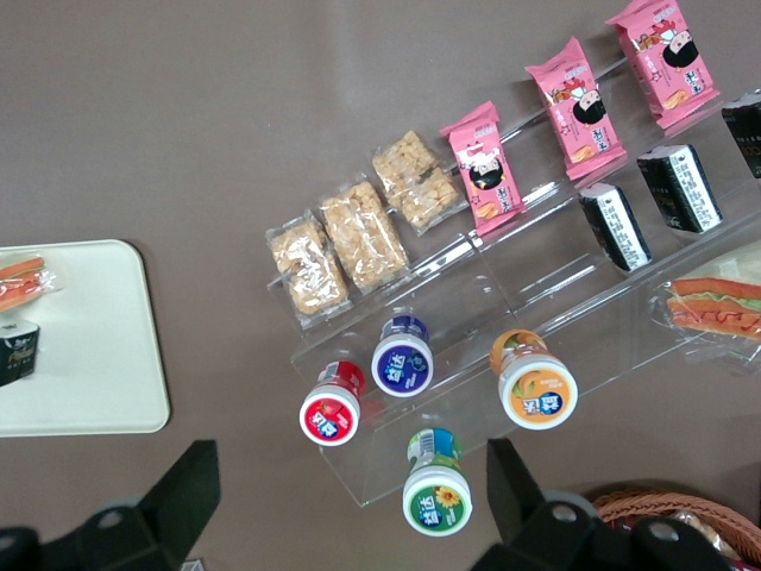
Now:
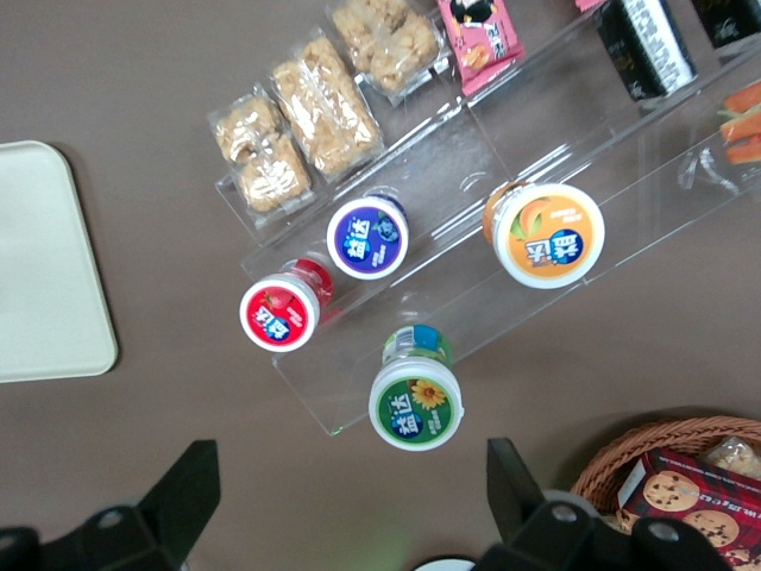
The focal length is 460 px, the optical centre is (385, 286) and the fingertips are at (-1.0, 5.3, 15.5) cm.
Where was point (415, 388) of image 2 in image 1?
[438, 492]
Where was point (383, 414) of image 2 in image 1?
[413, 509]
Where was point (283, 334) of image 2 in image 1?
[332, 433]
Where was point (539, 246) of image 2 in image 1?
[531, 402]
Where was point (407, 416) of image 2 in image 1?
[431, 512]
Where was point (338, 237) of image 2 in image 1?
[380, 365]
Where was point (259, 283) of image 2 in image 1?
[316, 394]
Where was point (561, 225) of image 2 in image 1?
[548, 389]
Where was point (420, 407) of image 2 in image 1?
[441, 506]
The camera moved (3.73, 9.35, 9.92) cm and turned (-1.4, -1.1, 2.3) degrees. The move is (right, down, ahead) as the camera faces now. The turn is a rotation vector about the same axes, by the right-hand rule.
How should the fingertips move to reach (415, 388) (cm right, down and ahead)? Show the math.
In image 1: (438, 492)
Lens distortion: small
Without the rotation = (438, 492) rotated by (1.4, 1.1, -2.3) degrees = (454, 477)
Shift in y = 477 − 388 = 89 px
Pixels from centre = 477 − 286 = 191 px
Depth = (focal length × move down − pixels from centre × move ahead) / shift = (460 × 9.35 − 191 × 9.92) / 89 = (4301 − 1894.72) / 89 = 2406.28 / 89 = 27.0 cm
Right of the camera = (x − centre x) × depth / focal length = (415 − 385) × 27.0 / 460 = 1.8 cm
Down from the camera = (y − centre y) × depth / focal length = (388 − 286) × 27.0 / 460 = 6.0 cm
Offset = (right, down, depth) − fingertips = (1.8, 6.0, 27.0) − (-1.0, 5.3, 15.5) = (2.8, 0.7, 11.5) cm
Would the fingertips close on that exact spot? no
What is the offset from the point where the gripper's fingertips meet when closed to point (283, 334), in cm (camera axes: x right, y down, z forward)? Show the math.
In image 1: (332, 433)
Lens distortion: small
Without the rotation = (332, 433) rotated by (1.4, 1.1, -2.3) degrees = (347, 422)
Shift in y = 422 − 334 = 88 px
Pixels from centre = 422 − 286 = 136 px
Depth = (focal length × move down − pixels from centre × move ahead) / shift = (460 × 9.35 − 136 × 9.92) / 88 = (4301 − 1349.12) / 88 = 2951.88 / 88 = 33.5 cm
Right of the camera = (x − centre x) × depth / focal length = (283 − 385) × 33.5 / 460 = -7.4 cm
Down from the camera = (y − centre y) × depth / focal length = (334 − 286) × 33.5 / 460 = 3.5 cm
Offset = (right, down, depth) − fingertips = (-7.4, 3.5, 33.5) − (-1.0, 5.3, 15.5) = (-6.4, -1.8, 18.0) cm
Would the fingertips close on that exact spot? no
